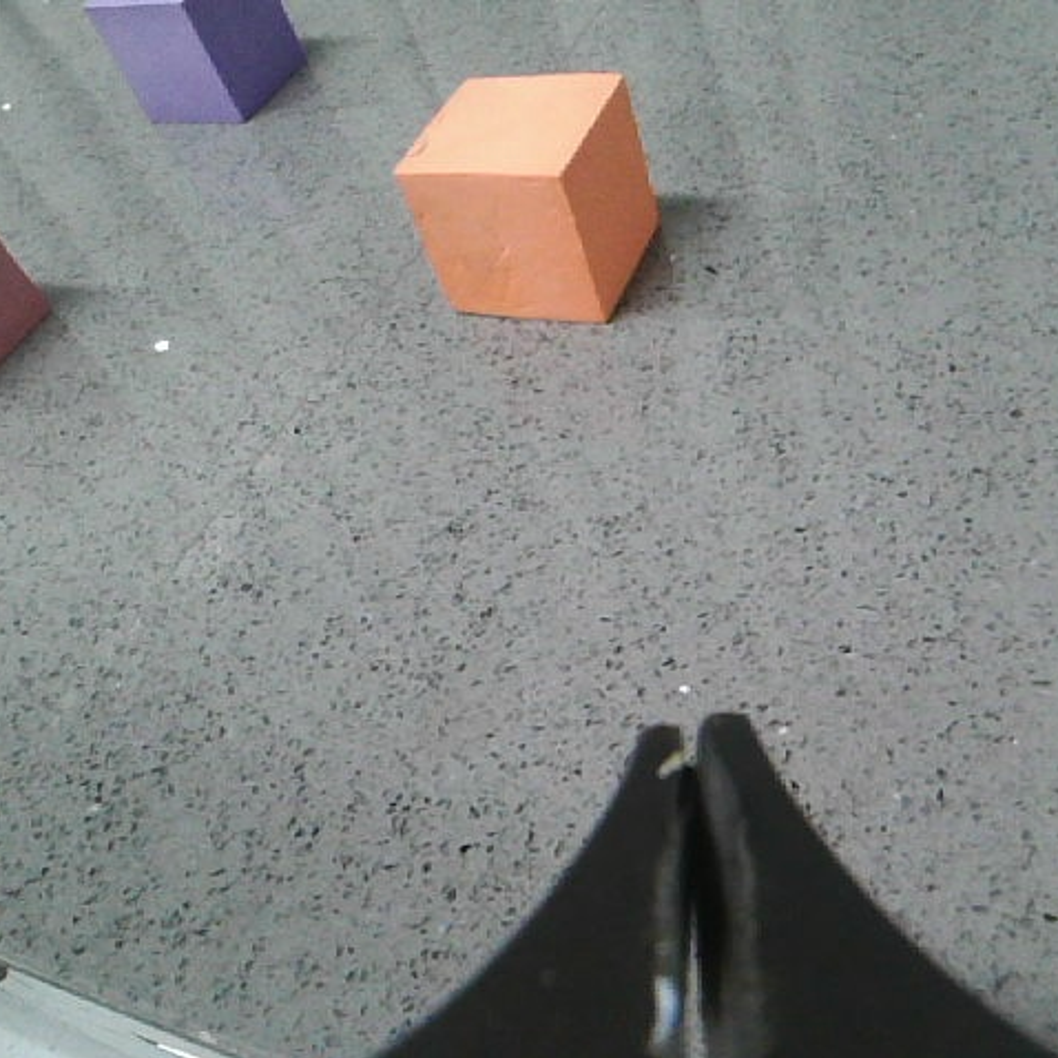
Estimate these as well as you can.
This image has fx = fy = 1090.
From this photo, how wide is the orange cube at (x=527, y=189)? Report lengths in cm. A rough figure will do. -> Approx. 9 centimetres.
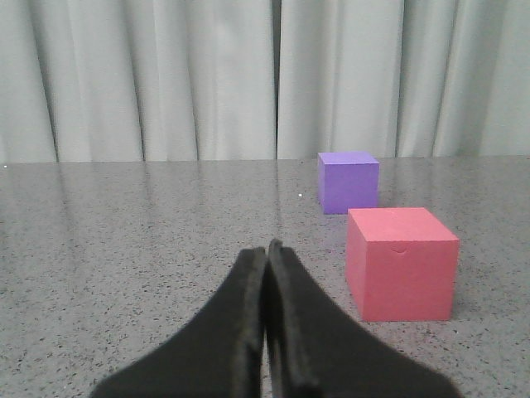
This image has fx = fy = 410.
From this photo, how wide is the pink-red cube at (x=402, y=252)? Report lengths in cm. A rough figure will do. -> Approx. 8 centimetres.
